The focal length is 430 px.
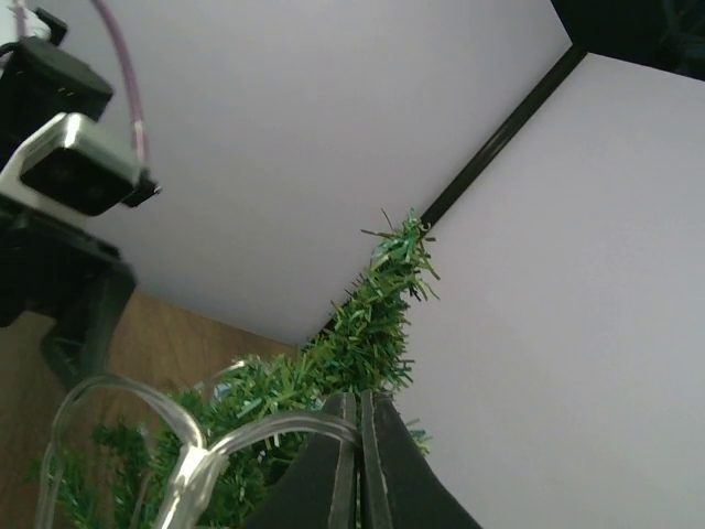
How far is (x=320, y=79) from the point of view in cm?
78.0

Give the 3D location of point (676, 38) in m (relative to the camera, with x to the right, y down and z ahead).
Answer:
(2.090, -1.449, 2.729)

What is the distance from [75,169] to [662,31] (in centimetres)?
363.4

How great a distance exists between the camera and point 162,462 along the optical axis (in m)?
0.263

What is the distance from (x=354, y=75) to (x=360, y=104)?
5.7 cm

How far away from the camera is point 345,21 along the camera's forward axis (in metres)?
0.738

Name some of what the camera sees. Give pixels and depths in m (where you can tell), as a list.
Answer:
- clear strand [264, 424]
- tree [358, 331]: 0.218 m

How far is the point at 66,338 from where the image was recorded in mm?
252

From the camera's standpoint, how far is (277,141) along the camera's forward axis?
32.09 inches

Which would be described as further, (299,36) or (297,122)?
(297,122)

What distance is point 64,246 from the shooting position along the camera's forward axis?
0.237 m

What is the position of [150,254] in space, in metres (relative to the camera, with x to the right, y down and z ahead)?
(-0.398, -0.021, 0.851)

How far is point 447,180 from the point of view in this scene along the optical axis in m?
1.028

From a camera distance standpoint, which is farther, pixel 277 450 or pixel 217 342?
pixel 217 342

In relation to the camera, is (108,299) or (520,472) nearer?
(108,299)

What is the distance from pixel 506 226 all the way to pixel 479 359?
286mm

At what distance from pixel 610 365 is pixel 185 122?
80.4 cm

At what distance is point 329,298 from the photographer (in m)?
1.105
